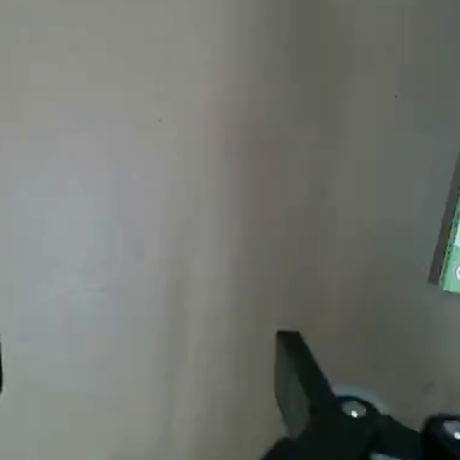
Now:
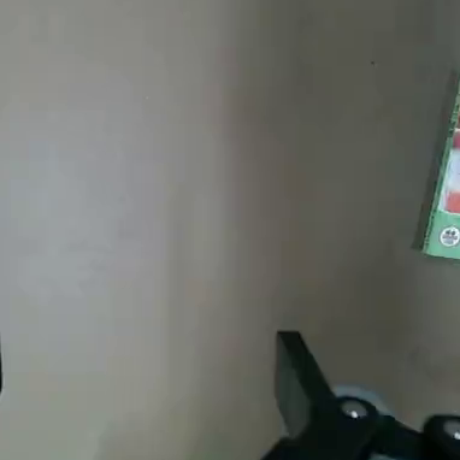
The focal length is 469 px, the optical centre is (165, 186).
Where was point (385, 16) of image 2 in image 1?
[406, 53]
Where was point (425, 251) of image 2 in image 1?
[441, 285]
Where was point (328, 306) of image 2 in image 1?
[342, 338]
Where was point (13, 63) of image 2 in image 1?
[42, 83]
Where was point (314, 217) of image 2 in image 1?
[331, 247]
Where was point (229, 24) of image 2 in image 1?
[254, 55]
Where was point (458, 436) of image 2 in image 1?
on the gripper
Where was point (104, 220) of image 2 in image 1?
[122, 242]
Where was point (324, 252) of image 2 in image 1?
[340, 283]
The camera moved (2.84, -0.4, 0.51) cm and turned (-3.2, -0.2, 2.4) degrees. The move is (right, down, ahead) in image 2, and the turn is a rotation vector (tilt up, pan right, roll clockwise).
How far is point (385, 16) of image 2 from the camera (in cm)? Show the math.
Same point in image 1: (406, 53)
Lens distortion: small
Without the rotation = (406, 53) rotated by (3.2, 0.2, -2.4) degrees = (406, 14)
Shift in x = 406 - 385 = 21 px
Pixels from centre = 406 - 165 = 241 px
Depth = (focal length * move right - pixels from centre * move ahead) / shift = (469 * 2.84 - 241 * 0.51) / 21 = (1331.96 - 122.91) / 21 = 1209.05 / 21 = 57.6 cm
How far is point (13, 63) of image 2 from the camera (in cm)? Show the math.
Same point in image 1: (42, 83)
Lens distortion: small
Without the rotation = (42, 83) rotated by (3.2, 0.2, -2.4) degrees = (37, 61)
Shift in x = 37 - 13 = 24 px
Pixels from centre = 37 - 165 = -128 px
Depth = (focal length * move right - pixels from centre * move ahead) / shift = (469 * 2.84 - (-128) * 0.51) / 24 = (1331.96 - (-65.28)) / 24 = 1397.24 / 24 = 58.2 cm
